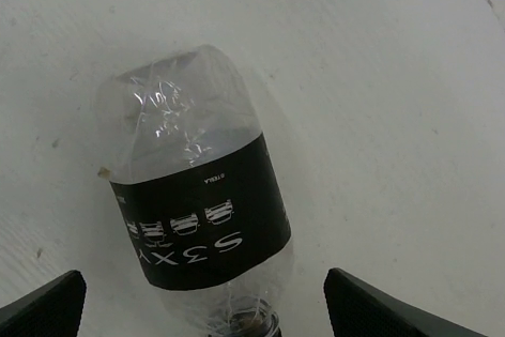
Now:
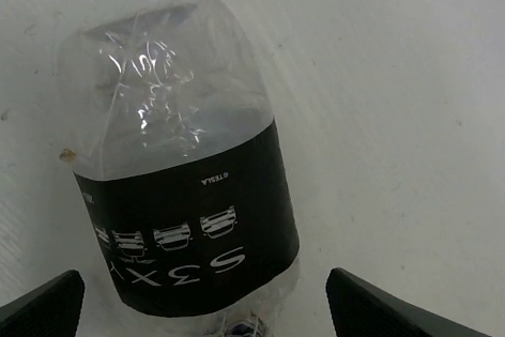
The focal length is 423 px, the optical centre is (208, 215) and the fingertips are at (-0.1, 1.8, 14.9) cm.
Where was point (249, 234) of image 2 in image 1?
[244, 221]
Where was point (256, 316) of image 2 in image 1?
[258, 295]
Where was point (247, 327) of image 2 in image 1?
[251, 303]
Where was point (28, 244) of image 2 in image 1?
[73, 245]
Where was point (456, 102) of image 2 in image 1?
[429, 113]
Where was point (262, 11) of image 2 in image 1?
[255, 50]
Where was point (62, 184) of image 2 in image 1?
[100, 196]
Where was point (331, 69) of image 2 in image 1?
[316, 91]
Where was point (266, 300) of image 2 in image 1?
[266, 280]
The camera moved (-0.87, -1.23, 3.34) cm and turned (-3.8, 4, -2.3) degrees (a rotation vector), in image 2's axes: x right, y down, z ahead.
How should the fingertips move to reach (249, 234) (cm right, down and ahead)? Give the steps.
Match in image 1: (244, 221)
Lens distortion: small
Without the rotation = (244, 221) rotated by (3.8, -4, 2.3) degrees = (215, 194)
Shift in y = 194 - 234 = -40 px
Pixels from centre = 194 - 215 = -21 px
Depth = (focal length * move down - pixels from centre * move ahead) / shift = (423 * (-1.23) - (-21) * 3.34) / (-40) = (-520.29 - (-70.14)) / (-40) = -450.15 / (-40) = 11.3 cm
Right of the camera = (x - centre x) * depth / focal length = (249 - 208) * 11.3 / 423 = 1.1 cm
Down from the camera = (y - centre y) * depth / focal length = (234 - 215) * 11.3 / 423 = 0.5 cm
From the fingertips = (right, down, depth) - fingertips = (1.1, 0.5, 11.3) - (-0.1, 1.8, 14.9) = (1.2, -1.3, -3.6) cm
Between the fingers? no
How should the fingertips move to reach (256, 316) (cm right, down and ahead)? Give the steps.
Match in image 1: (258, 295)
Lens distortion: small
Without the rotation = (258, 295) rotated by (3.8, -4, 2.3) degrees = (225, 267)
Shift in y = 267 - 316 = -49 px
Pixels from centre = 267 - 215 = 52 px
Depth = (focal length * move down - pixels from centre * move ahead) / shift = (423 * (-1.23) - 52 * 3.34) / (-49) = (-520.29 - 173.68) / (-49) = -693.97 / (-49) = 14.2 cm
Right of the camera = (x - centre x) * depth / focal length = (256 - 208) * 14.2 / 423 = 1.6 cm
Down from the camera = (y - centre y) * depth / focal length = (316 - 215) * 14.2 / 423 = 3.4 cm
From the fingertips = (right, down, depth) - fingertips = (1.6, 3.4, 14.2) - (-0.1, 1.8, 14.9) = (1.7, 1.6, -0.7) cm
Between the fingers? yes
